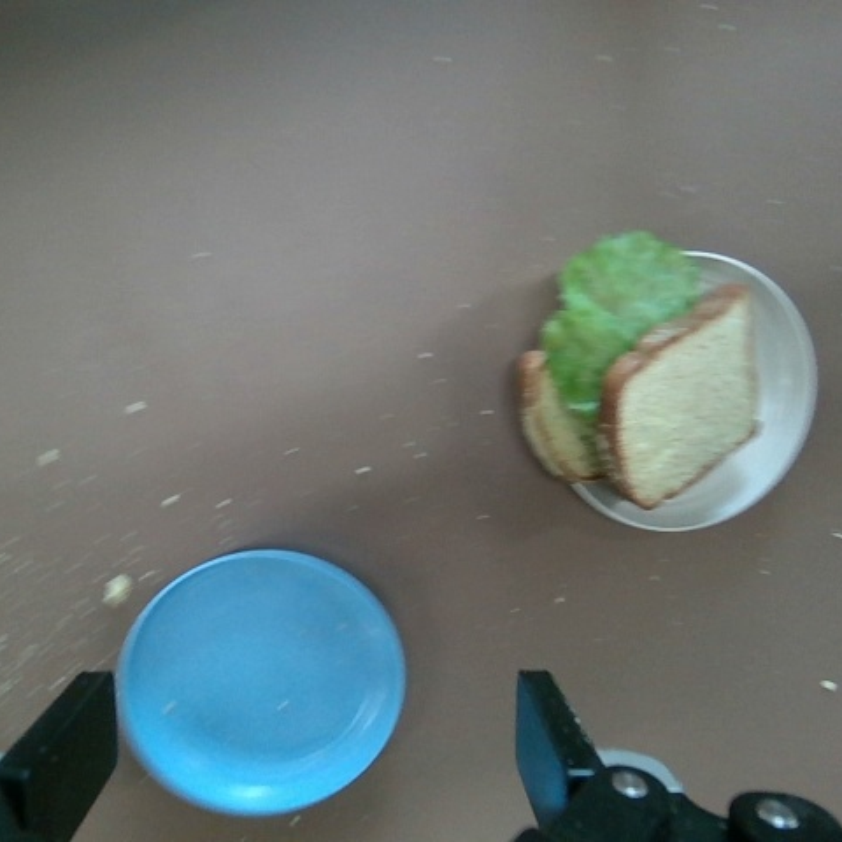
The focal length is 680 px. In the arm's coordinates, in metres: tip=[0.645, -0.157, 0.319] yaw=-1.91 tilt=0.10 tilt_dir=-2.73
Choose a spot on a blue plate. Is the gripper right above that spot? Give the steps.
Blue plate: pixel (264, 674)
Going straight down, the gripper lands at: (317, 444)
Gap right in the image ≈ -0.045 m
Gap up in the image ≈ -0.168 m
Image right, in the arm's axes = (cos(yaw), sin(yaw)) = (cos(-1.91), sin(-1.91)) = (-0.333, -0.943)
Image up, in the arm's axes = (-sin(yaw), cos(yaw)) = (0.943, -0.333)
Move = gap right × image right + gap up × image up = -0.045 × (-0.333, -0.943) + (-0.168) × (0.943, -0.333) = (-0.143, 0.098) m
Goal = tip + move = (0.645, -0.157) + (-0.143, 0.098) = (0.502, -0.059) m
Length of the move = √((-0.143)² + 0.098²) = 0.173 m
Lined up (within 0.02 m)? 0.173 ≥ 0.02, so no
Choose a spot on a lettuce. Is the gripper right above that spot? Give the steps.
Lettuce: pixel (630, 281)
Going straight down, the gripper lands at: (317, 444)
Gap right in the image ≈ 0.202 m
Gap up in the image ≈ 0.107 m
Image right, in the arm's axes = (cos(yaw), sin(yaw)) = (cos(-1.91), sin(-1.91)) = (-0.333, -0.943)
Image up, in the arm's axes = (-sin(yaw), cos(yaw)) = (0.943, -0.333)
Move = gap right × image right + gap up × image up = 0.202 × (-0.333, -0.943) + 0.107 × (0.943, -0.333) = (0.034, -0.226) m
Goal = tip + move = (0.645, -0.157) + (0.034, -0.226) = (0.679, -0.383) m
Length of the move = √(0.034² + (-0.226)²) = 0.229 m
Lined up (within 0.02 m)? 0.229 ≥ 0.02, so no
